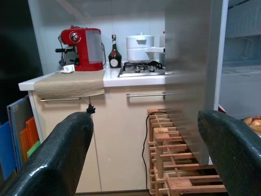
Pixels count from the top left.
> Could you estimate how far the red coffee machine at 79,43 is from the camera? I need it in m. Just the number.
1.070
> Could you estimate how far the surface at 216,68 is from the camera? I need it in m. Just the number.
0.370
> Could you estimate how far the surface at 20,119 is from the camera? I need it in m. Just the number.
0.812
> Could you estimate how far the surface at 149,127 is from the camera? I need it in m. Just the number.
0.870
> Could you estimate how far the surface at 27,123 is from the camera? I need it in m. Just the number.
0.845
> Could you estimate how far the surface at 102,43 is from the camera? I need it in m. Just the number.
1.291
